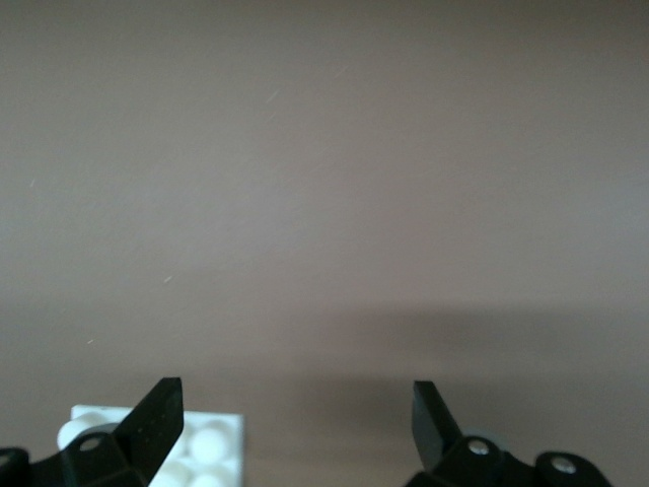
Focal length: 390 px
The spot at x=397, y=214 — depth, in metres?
It's roughly 0.281 metres from the lens.

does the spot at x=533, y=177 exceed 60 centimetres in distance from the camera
No

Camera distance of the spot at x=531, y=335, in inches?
10.7 inches or so.

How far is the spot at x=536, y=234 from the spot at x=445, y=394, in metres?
I get 0.129 metres.

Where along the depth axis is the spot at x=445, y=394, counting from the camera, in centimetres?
Roughly 27.4 centimetres.

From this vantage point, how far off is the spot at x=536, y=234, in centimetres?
The spot at x=536, y=234 sits about 27.4 centimetres away.

